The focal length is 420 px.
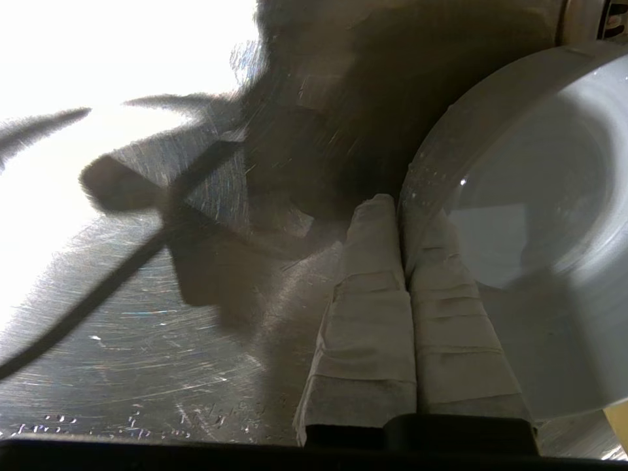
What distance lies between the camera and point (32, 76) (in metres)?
0.113

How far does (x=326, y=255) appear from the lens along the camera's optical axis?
156mm

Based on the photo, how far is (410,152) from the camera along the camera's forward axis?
142 mm

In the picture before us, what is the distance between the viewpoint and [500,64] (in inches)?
5.19

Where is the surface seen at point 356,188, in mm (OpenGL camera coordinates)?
(15, 16, -145)

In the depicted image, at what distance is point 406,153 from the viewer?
0.142 metres

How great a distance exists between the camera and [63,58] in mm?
113

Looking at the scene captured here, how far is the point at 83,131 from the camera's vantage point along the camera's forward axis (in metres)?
0.122

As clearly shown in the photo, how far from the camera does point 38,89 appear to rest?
114 millimetres

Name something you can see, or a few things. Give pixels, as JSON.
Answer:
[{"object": "pale blue-white bowl", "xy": [596, 216]}, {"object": "drain fitting", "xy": [610, 17]}]

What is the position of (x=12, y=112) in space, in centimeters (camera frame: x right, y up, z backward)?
(-7.7, 3.2, -11.7)
